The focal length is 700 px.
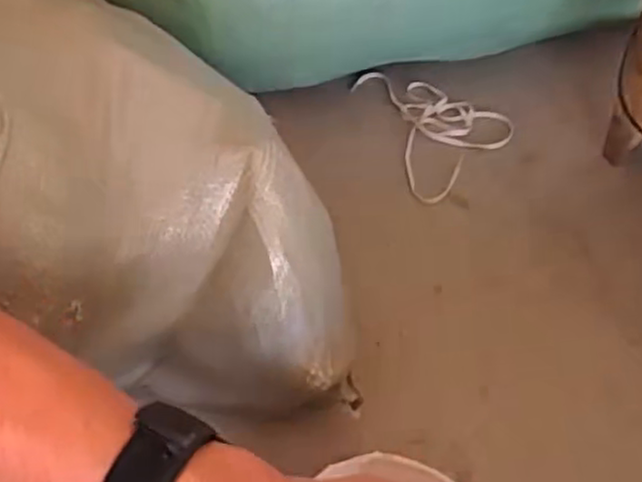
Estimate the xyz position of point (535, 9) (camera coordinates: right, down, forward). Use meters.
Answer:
(0.301, -0.324, 0.975)

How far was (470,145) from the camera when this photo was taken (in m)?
0.99

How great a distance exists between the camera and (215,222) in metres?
0.57

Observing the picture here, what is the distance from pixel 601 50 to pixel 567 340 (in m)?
0.48

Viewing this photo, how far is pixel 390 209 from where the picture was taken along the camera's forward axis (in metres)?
0.92

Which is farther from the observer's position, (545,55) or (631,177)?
(545,55)

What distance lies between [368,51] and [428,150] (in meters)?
0.17

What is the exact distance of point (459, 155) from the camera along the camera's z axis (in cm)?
98.6

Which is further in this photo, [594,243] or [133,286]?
[594,243]

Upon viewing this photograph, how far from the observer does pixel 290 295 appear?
59.8 centimetres

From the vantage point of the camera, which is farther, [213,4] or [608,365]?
[213,4]

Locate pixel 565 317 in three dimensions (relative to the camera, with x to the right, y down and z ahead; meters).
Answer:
(0.285, 0.090, 0.812)

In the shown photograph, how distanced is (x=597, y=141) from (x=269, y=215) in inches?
23.38

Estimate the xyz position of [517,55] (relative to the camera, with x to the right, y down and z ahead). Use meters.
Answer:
(0.303, -0.285, 1.073)

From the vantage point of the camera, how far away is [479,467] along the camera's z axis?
2.405 feet

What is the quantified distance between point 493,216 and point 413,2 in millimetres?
300

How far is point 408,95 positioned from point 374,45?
0.11m

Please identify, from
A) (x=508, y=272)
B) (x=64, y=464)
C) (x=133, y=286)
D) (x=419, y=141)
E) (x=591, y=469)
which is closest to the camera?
(x=64, y=464)

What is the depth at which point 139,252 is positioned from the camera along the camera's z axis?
0.54 m

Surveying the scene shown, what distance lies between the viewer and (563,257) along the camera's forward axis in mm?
861

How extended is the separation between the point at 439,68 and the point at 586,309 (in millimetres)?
457

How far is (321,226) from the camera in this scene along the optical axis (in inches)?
24.40

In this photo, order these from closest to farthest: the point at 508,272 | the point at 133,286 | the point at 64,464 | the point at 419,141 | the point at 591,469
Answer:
the point at 64,464
the point at 133,286
the point at 591,469
the point at 508,272
the point at 419,141
